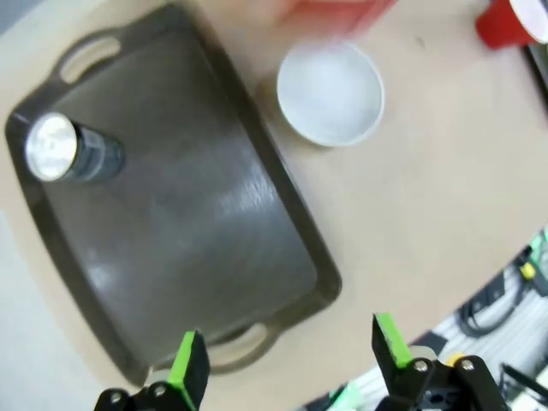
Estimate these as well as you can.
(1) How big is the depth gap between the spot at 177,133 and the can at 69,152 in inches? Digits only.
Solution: 4.3
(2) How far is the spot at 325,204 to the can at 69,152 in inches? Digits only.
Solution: 10.7
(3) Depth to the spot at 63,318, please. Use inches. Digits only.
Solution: 12.4
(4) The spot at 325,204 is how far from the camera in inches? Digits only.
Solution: 14.1
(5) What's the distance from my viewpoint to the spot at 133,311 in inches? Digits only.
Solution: 12.9
